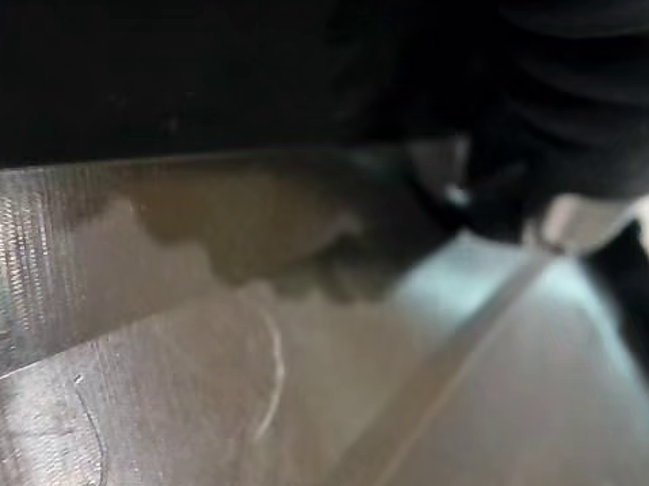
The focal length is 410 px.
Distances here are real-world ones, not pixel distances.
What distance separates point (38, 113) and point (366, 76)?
0.161ft

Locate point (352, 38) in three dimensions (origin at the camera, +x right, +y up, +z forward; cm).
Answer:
(0.4, 3.0, 6.2)

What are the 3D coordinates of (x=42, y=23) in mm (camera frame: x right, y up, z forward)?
(-28, 21, 39)

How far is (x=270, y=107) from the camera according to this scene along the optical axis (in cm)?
6.7

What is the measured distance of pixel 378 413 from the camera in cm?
8.0

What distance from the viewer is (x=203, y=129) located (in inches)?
2.45

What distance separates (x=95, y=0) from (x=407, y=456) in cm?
8.8

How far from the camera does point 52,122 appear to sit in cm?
4.7

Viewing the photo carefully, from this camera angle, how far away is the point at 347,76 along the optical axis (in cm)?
6.9

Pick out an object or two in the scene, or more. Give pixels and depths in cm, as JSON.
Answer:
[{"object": "dark housing", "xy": [119, 26], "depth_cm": 4.3}]

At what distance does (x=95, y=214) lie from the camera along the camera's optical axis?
52mm

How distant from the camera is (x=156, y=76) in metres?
0.051

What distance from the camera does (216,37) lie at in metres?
0.051
